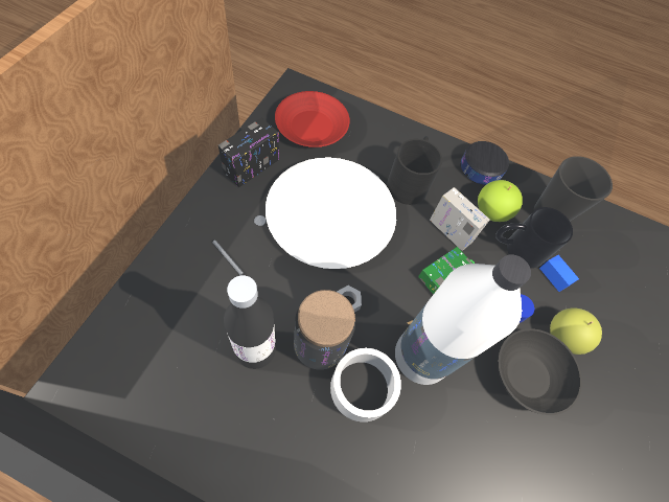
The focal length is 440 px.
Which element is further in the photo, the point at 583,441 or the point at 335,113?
the point at 335,113

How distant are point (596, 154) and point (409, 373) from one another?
2064 mm

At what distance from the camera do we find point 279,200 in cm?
77.4

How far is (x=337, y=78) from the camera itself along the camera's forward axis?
2269mm

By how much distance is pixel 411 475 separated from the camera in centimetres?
60.3

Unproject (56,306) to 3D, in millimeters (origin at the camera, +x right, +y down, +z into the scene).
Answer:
(-517, 104, 825)

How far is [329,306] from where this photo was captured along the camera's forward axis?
567 millimetres

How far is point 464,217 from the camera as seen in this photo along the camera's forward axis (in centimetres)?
71.9

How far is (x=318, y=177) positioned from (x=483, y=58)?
2.079 m

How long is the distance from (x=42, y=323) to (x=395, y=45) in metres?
2.235

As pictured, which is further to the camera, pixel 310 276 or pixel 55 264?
pixel 55 264

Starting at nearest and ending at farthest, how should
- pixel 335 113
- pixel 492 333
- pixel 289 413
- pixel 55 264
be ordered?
pixel 492 333 < pixel 289 413 < pixel 55 264 < pixel 335 113

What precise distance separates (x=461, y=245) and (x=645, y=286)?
0.335m

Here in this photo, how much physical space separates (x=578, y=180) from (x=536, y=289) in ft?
0.698

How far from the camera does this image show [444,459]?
2.021ft

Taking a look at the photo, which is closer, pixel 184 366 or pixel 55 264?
pixel 184 366

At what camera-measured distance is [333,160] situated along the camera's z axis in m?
0.822

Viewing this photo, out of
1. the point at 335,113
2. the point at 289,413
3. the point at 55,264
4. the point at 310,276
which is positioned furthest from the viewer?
the point at 335,113

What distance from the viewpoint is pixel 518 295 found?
438 mm

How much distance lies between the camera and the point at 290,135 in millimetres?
842

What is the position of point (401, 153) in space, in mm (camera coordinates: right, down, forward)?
(120, -173, 785)

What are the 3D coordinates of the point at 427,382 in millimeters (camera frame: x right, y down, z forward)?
(135, 191, 646)

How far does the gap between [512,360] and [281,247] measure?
15.97 inches
